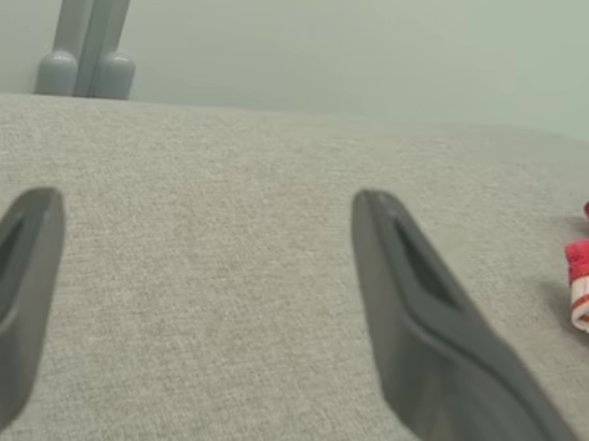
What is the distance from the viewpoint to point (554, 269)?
421 mm

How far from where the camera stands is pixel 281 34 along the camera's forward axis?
0.782 metres

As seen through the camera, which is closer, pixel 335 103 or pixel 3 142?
pixel 3 142

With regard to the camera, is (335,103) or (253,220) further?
(335,103)

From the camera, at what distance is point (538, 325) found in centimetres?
37.3

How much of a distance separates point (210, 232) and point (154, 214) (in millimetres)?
27

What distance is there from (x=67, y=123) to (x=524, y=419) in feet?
1.038

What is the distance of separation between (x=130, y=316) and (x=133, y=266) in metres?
0.028

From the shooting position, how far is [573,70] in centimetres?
102.8

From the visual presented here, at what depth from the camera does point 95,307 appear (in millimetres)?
264

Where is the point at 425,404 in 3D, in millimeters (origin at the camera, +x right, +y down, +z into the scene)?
(15, 22, 90)

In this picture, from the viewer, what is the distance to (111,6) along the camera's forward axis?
2.202 ft

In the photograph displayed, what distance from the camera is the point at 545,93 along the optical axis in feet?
3.405

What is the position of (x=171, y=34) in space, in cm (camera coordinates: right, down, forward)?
(-12.4, -19.1, 72.3)

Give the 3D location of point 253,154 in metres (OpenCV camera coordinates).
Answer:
(-0.023, -0.037, 0.401)

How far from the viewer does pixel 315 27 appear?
2.607 ft

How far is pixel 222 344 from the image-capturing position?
0.276 meters

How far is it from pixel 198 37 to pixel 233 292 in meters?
0.494

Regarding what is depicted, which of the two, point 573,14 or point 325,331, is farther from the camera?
point 573,14

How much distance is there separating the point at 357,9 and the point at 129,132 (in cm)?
49.5

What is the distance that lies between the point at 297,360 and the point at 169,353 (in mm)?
52
